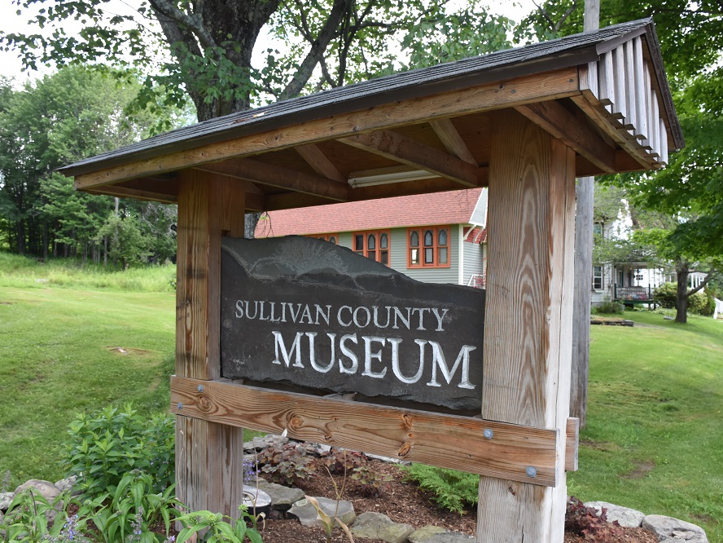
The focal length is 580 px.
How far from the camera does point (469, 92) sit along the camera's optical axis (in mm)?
1907

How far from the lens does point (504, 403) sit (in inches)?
90.0

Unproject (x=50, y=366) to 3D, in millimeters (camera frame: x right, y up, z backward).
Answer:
(-4751, -1451, -8914)

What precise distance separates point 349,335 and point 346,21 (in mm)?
9133

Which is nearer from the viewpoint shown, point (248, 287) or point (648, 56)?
point (648, 56)

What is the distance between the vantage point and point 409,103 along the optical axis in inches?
79.8

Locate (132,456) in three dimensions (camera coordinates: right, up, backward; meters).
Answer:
(-1.44, -1.16, -3.65)

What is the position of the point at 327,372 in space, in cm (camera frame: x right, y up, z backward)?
(-16, -49, -280)

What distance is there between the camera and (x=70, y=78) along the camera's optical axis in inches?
1438

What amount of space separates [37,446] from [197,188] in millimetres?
4151

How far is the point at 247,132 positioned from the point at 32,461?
4.65 meters

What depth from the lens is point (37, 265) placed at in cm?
3268

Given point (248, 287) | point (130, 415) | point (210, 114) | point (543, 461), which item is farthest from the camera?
point (210, 114)

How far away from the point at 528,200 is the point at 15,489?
15.5ft

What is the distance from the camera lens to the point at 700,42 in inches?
376

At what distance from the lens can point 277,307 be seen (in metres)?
3.01

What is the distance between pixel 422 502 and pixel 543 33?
7059 mm

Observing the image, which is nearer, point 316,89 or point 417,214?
point 316,89

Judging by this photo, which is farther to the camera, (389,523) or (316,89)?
(316,89)

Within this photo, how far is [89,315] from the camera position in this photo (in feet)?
44.1

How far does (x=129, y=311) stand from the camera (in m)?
15.6

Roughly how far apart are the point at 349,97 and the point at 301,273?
100cm

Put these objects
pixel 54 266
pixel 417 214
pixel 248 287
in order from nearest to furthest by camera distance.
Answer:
pixel 248 287, pixel 417 214, pixel 54 266
